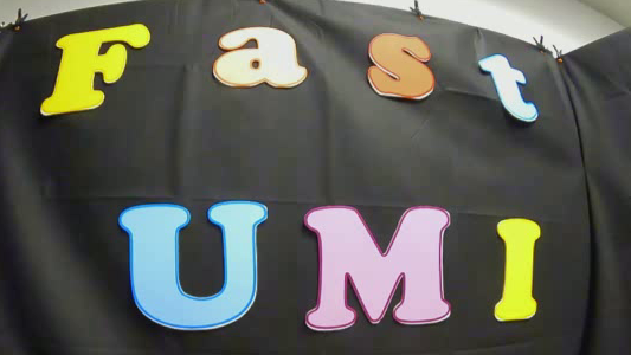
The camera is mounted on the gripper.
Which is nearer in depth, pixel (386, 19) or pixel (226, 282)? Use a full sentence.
The nearer to the camera, of pixel (386, 19) and pixel (226, 282), is pixel (226, 282).

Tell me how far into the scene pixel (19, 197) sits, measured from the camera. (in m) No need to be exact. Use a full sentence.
The distance between the lens and pixel (19, 197) is 0.71 meters.

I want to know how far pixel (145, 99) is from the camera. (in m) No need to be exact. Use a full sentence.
Pixel (145, 99) is at a depth of 0.86 meters.

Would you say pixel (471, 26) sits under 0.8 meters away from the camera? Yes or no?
No.

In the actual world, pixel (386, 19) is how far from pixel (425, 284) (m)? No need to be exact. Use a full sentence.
The actual distance between pixel (386, 19) and pixel (425, 284) is close to 0.86 meters.

